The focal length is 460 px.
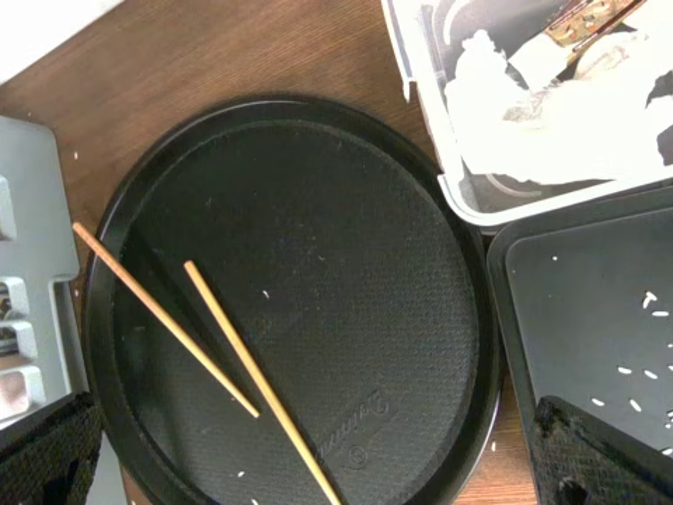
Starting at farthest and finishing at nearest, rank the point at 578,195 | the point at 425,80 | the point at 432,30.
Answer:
the point at 432,30 → the point at 425,80 → the point at 578,195

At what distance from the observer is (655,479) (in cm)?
6.4

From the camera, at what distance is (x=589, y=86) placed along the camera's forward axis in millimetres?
261

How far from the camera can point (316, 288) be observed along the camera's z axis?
13.61 inches

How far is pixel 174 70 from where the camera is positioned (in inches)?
15.93

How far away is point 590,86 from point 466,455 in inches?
9.26

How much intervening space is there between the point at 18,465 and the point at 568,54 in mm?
300

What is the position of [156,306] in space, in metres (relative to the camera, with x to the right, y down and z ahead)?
(-0.158, 0.047, 0.392)

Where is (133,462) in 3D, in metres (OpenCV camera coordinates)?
(-0.182, 0.189, 0.398)

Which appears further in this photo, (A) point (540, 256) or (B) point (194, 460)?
(B) point (194, 460)

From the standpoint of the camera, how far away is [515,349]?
0.965 feet

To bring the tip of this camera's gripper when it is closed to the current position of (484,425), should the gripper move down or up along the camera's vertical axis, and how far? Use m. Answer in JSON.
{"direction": "down", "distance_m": 0.075}

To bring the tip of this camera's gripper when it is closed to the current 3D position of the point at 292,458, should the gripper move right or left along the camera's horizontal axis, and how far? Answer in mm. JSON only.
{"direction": "left", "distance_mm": 29}

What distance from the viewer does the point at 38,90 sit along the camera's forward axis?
0.468 metres

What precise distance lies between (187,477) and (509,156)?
0.360 metres

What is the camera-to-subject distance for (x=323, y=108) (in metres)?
0.333

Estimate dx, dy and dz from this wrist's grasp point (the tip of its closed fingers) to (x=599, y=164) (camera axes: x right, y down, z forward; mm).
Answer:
(145, -81, 154)

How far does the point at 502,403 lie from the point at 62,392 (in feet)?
1.186

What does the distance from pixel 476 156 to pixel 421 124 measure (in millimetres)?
57

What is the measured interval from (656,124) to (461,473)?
0.239m

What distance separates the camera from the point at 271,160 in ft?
1.187

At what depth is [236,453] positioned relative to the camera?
369 mm

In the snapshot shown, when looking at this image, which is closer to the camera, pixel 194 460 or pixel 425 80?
pixel 425 80

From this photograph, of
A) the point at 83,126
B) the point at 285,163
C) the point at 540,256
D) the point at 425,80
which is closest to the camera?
the point at 425,80

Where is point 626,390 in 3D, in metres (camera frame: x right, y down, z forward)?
(0.170, 0.081, 0.275)

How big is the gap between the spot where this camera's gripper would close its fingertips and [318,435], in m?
0.269

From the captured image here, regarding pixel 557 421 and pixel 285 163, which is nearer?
pixel 557 421
